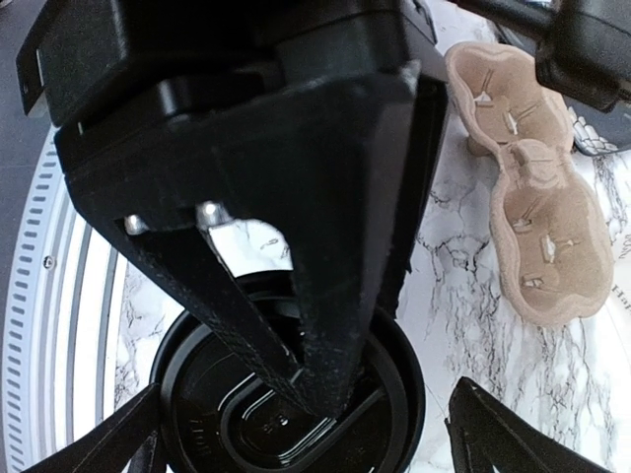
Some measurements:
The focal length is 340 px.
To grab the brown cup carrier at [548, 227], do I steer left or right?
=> Right.
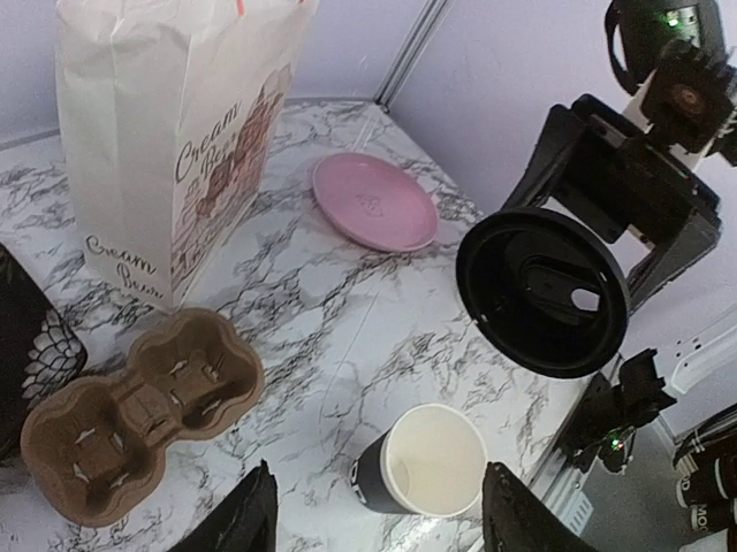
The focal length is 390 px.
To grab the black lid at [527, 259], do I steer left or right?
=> Right.
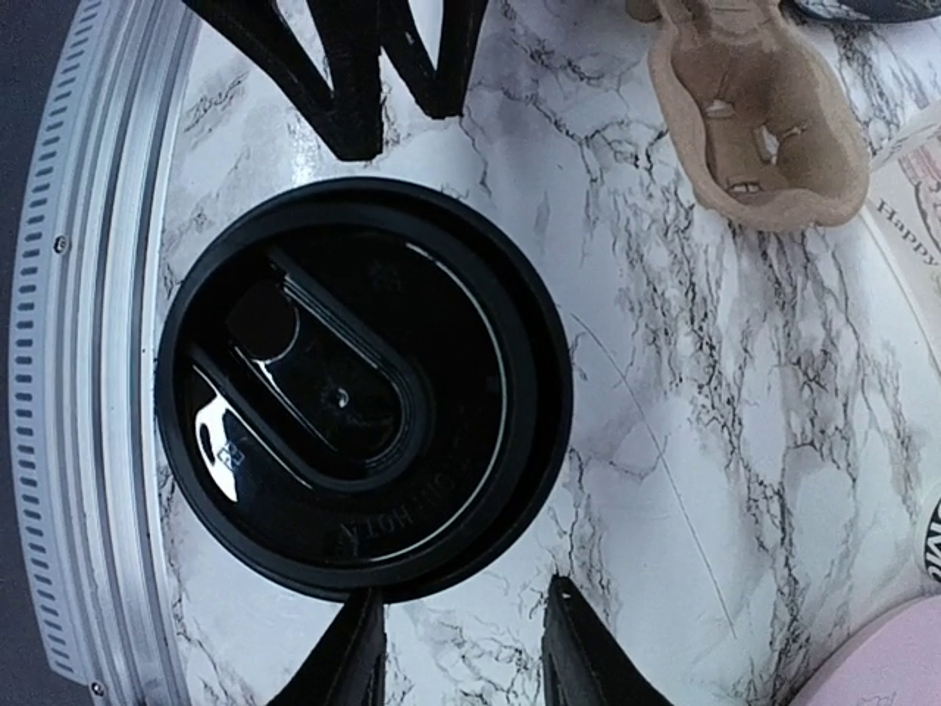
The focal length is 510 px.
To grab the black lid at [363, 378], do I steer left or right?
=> Left.
